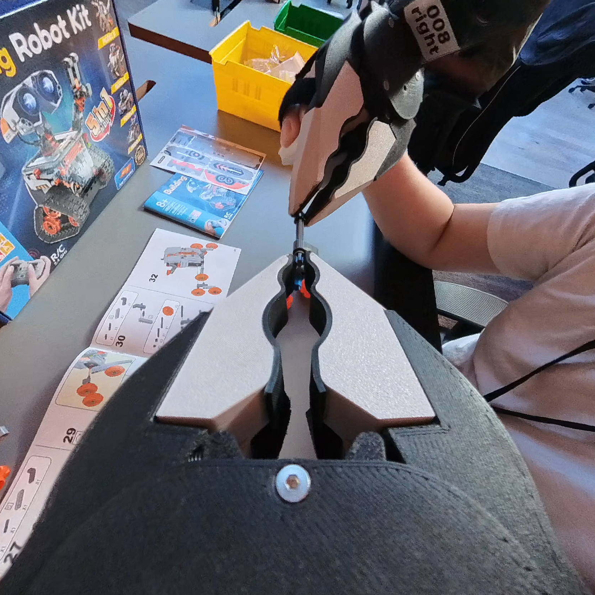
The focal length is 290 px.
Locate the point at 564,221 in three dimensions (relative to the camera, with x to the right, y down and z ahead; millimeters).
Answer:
(298, -85, 312)

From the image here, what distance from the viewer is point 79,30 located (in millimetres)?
280

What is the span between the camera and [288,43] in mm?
614

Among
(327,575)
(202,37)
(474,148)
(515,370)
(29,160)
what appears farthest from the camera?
(474,148)

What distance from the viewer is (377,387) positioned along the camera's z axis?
7.2 centimetres

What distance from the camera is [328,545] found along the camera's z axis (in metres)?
0.045

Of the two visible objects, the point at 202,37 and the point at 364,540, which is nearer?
the point at 364,540

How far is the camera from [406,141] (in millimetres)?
215

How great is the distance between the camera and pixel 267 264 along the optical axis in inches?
17.07

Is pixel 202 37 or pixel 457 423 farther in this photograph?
pixel 202 37

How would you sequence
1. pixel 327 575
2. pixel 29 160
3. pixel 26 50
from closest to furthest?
pixel 327 575 < pixel 26 50 < pixel 29 160

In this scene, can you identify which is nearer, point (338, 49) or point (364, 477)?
point (364, 477)

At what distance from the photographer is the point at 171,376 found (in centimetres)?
7.6

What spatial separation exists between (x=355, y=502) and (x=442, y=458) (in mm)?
21

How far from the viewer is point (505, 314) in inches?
14.84

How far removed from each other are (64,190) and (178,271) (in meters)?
0.151

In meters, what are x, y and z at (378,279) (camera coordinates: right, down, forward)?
(0.130, -0.030, 0.457)

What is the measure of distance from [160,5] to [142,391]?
116.9 cm

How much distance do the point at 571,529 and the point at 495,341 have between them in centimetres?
18.8

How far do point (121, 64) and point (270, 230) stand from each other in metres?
0.279

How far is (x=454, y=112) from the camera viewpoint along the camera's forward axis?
101.7cm

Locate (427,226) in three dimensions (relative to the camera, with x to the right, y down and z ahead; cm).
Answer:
(19.1, -10.6, 41.4)

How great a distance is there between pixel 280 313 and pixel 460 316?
600 mm
